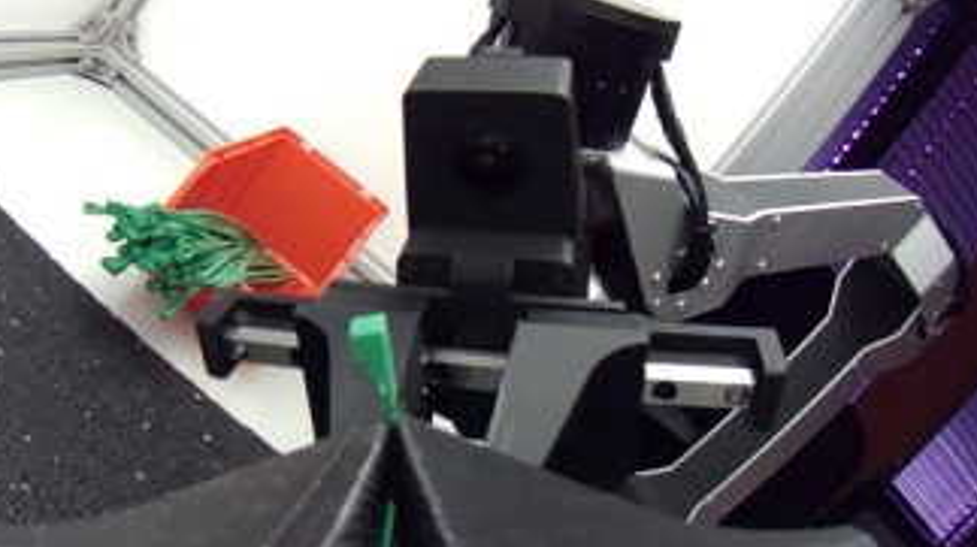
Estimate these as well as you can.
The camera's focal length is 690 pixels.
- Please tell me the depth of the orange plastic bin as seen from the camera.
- Around 28.0 inches.
